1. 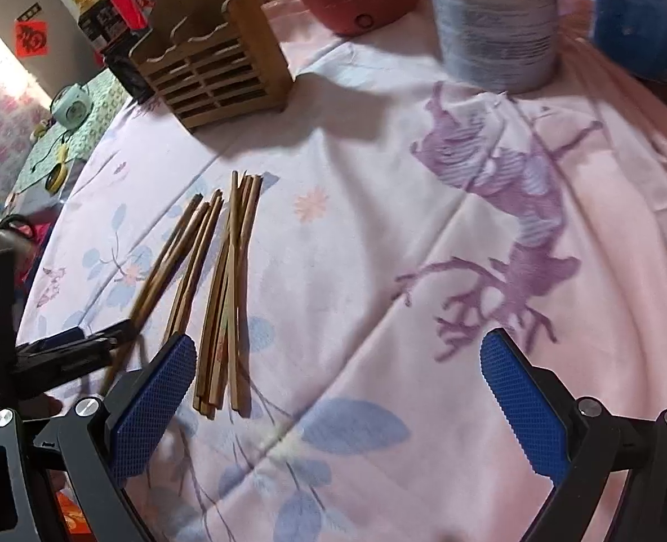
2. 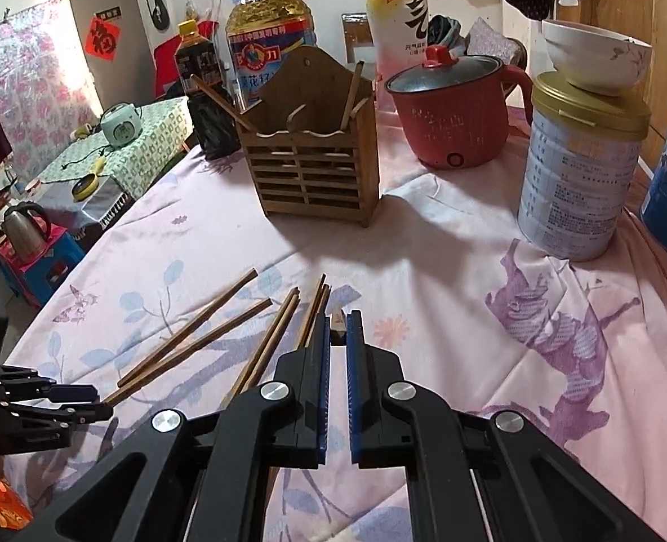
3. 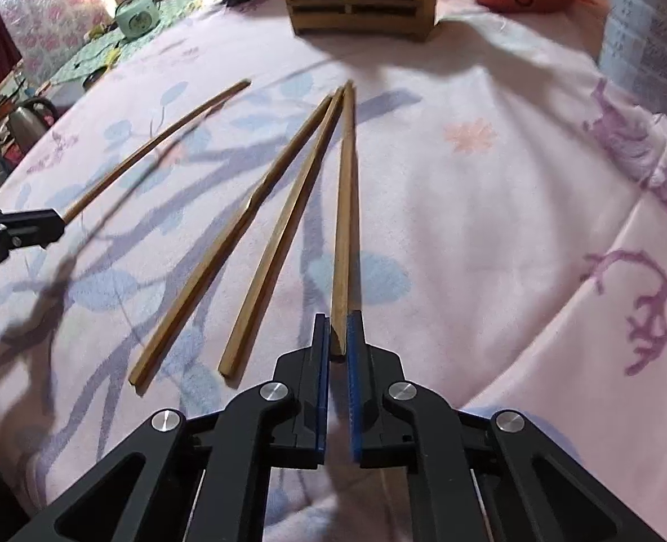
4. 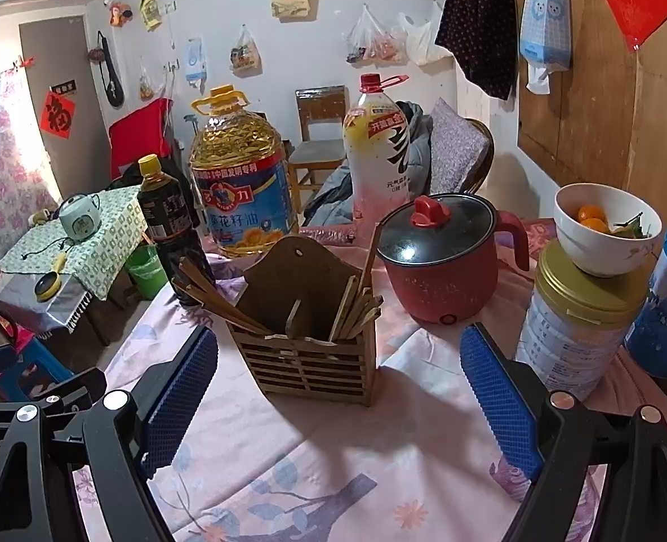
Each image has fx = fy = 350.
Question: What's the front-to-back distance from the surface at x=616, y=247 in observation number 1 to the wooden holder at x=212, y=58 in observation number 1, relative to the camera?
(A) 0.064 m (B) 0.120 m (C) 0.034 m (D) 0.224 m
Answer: (B) 0.120 m

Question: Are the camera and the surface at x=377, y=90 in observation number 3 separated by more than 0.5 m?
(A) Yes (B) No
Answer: (B) No

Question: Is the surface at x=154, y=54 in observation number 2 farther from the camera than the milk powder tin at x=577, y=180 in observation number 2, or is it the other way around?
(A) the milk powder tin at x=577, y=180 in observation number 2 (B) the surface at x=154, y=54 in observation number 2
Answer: (B) the surface at x=154, y=54 in observation number 2

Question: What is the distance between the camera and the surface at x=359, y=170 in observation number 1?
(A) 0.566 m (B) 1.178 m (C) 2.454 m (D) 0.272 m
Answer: (D) 0.272 m

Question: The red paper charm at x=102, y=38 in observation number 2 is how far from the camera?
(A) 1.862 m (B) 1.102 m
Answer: (A) 1.862 m

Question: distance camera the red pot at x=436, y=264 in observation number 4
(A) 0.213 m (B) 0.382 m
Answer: (B) 0.382 m

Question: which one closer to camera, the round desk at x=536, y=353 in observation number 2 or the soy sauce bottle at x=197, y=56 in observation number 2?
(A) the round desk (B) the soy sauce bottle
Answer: (A) the round desk

